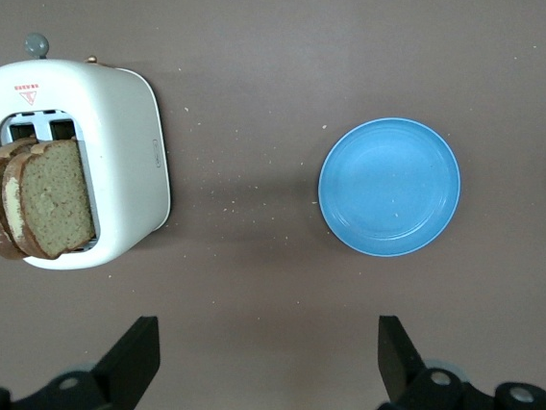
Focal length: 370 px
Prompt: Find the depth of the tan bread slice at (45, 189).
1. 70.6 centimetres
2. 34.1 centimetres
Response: 2. 34.1 centimetres

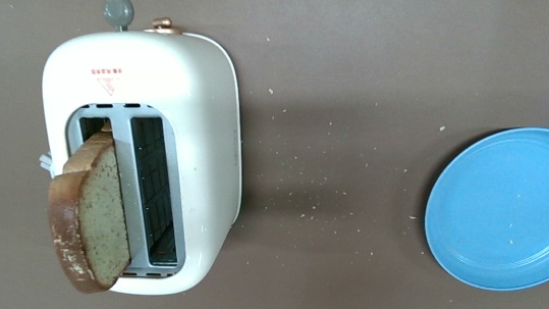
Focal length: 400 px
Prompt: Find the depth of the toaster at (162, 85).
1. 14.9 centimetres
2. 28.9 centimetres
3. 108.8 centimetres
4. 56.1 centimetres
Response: 2. 28.9 centimetres

